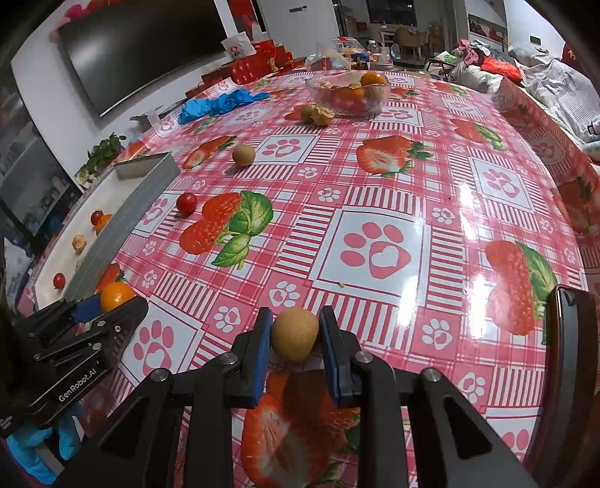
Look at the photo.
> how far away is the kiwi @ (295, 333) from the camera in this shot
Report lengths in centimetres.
10 centimetres
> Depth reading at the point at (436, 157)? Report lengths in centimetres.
19 centimetres
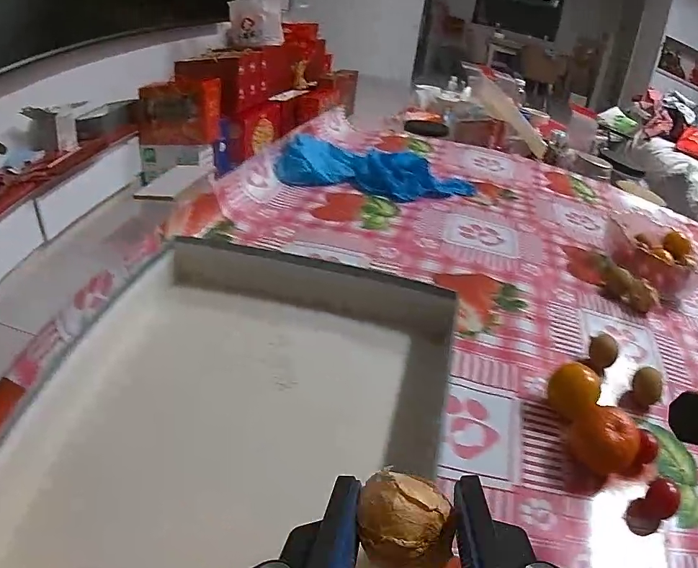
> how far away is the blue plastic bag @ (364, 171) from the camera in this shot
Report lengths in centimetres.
51 centimetres
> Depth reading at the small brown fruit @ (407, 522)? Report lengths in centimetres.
9 centimetres
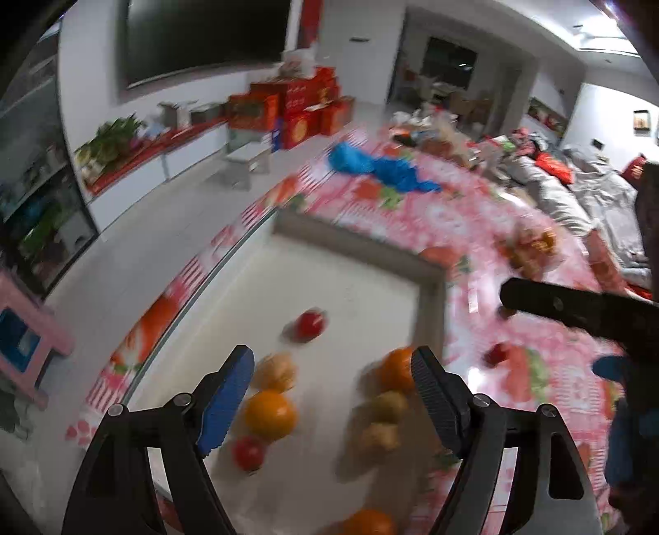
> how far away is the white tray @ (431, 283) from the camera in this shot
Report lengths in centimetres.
27 centimetres
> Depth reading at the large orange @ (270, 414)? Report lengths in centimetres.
14 centimetres
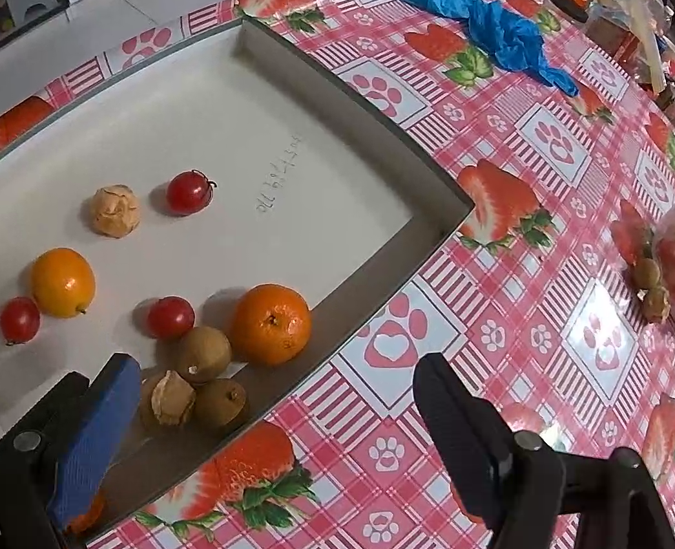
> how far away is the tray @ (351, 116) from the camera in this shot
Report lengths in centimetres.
24 centimetres
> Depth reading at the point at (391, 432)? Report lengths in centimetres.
20 centimetres
